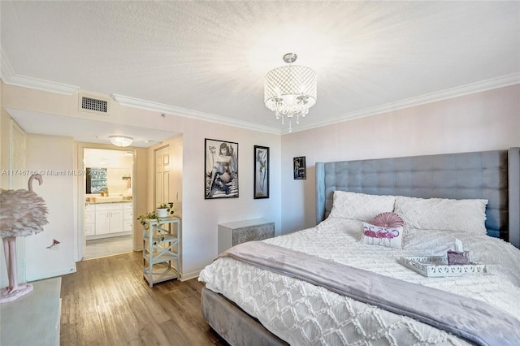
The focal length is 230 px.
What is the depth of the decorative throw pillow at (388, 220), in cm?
240.4
